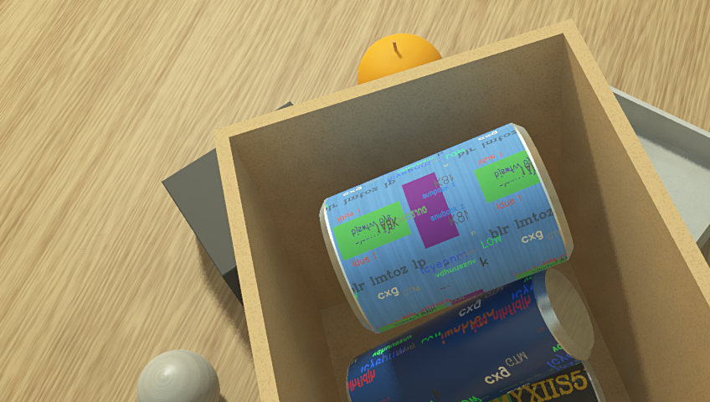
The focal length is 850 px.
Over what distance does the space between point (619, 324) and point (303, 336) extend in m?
0.19

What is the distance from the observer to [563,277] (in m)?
0.45

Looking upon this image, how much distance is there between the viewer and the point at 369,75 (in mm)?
670

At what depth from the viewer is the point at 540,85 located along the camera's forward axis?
0.47 meters

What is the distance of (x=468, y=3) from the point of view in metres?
0.77

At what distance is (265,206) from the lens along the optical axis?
0.51m

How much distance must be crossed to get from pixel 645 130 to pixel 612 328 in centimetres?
18.9

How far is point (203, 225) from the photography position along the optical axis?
605 mm

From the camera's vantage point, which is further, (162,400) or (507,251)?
(162,400)

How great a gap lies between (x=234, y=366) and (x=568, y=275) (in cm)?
25.0

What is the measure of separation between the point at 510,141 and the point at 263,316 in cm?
14.2

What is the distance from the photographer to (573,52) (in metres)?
0.44

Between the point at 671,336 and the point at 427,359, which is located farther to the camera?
the point at 427,359

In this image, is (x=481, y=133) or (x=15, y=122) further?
(x=15, y=122)

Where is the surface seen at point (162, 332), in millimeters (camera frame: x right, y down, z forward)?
(-147, 101, 647)

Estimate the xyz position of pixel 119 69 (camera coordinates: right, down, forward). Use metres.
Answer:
(-0.225, -0.125, 0.810)

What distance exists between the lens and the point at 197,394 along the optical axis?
22.24 inches

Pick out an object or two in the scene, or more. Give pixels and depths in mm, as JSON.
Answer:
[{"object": "can", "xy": [445, 229], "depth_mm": 394}]
